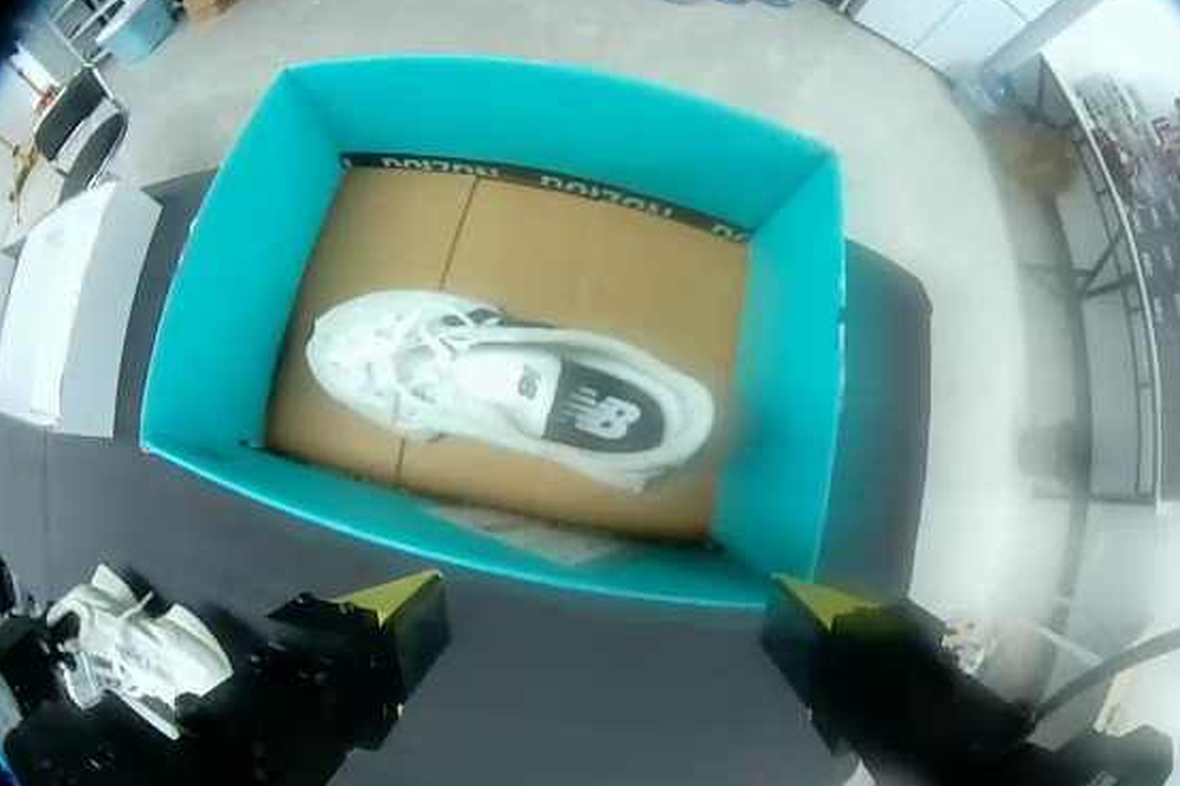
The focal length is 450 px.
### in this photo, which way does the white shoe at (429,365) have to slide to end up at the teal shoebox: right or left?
Right

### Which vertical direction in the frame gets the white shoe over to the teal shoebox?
Up

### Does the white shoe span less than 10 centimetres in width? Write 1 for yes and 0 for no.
1

